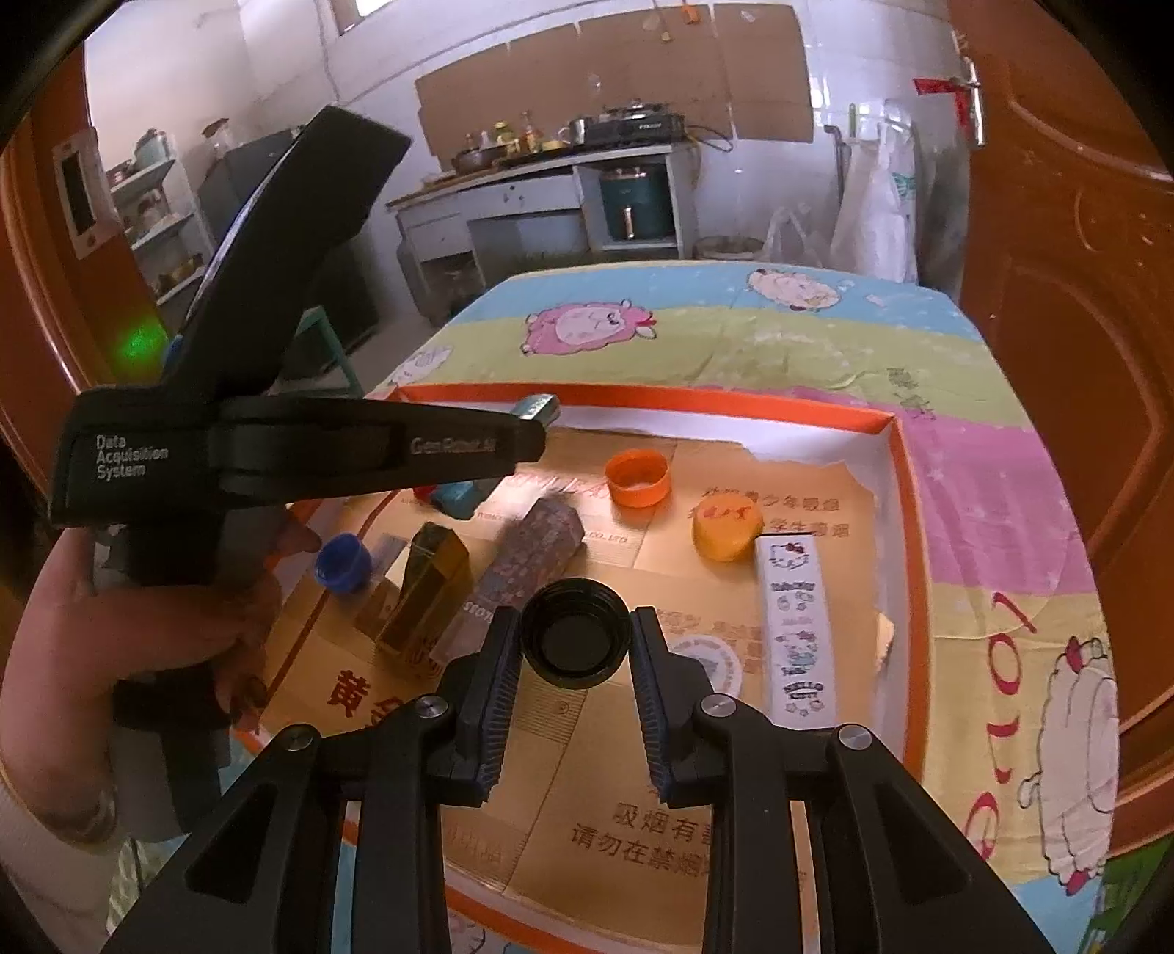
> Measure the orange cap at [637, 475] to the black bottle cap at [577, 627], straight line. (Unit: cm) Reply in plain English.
Taking depth into account, the orange cap at [637, 475] and the black bottle cap at [577, 627] are 11.0 cm apart.
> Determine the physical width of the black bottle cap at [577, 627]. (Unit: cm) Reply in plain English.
Width-wise, the black bottle cap at [577, 627] comes in at 3.0 cm.
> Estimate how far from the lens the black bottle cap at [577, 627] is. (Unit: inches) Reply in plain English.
From the viewpoint of this photo, the black bottle cap at [577, 627] is 4.7 in away.
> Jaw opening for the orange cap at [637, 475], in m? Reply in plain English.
To grasp the orange cap at [637, 475], the gripper must open about 0.029 m.
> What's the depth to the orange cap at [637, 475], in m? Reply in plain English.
The orange cap at [637, 475] sits 0.215 m from the camera.
